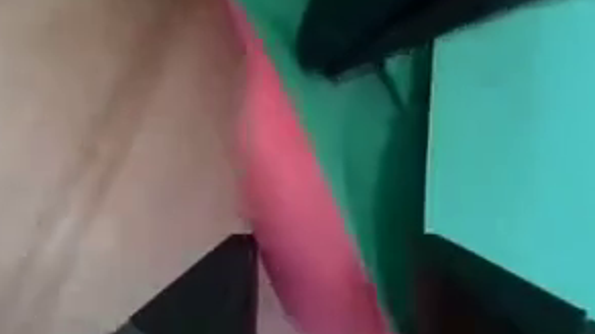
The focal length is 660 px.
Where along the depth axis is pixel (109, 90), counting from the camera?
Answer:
124 millimetres.
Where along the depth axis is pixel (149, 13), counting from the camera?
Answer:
132 millimetres.
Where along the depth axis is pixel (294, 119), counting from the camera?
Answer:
146 millimetres.
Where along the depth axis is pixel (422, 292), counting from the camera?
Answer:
100 millimetres.
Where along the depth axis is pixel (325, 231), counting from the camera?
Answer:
145 millimetres.
